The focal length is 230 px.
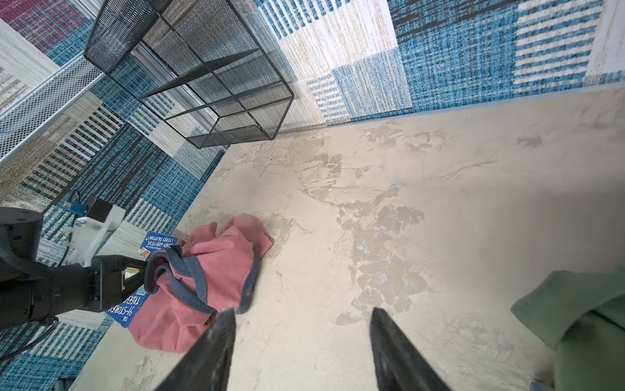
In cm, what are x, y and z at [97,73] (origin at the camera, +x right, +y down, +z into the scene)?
(-52.3, -27.7, 54.0)

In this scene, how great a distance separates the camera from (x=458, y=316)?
0.800 ft

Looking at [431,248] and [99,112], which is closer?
[431,248]

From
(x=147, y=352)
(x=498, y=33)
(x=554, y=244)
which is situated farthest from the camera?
(x=147, y=352)

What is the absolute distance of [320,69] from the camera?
466mm

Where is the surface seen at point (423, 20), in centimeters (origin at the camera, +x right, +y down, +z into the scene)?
(15.7, -23.3, 33.7)

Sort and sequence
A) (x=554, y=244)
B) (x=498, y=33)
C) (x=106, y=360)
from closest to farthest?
(x=554, y=244)
(x=498, y=33)
(x=106, y=360)

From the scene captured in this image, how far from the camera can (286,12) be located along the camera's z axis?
401 mm

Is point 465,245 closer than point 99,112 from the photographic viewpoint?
Yes

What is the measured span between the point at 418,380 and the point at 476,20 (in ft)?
1.334

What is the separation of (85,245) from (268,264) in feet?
0.868

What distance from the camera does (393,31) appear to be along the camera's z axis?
36.3 centimetres

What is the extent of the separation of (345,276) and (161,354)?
377 mm

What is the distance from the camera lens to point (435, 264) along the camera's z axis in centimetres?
27.9

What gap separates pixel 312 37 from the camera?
42.0cm

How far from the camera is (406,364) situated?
2.68 inches

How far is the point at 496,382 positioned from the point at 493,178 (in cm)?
20.1

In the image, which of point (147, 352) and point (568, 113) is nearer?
point (568, 113)

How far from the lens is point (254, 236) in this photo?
45.6 cm

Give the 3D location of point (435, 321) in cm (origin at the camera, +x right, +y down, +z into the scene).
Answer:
(12.6, 12.1, 25.1)

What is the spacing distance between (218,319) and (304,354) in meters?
0.260

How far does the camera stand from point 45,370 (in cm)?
53.7

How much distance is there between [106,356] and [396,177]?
70.1cm
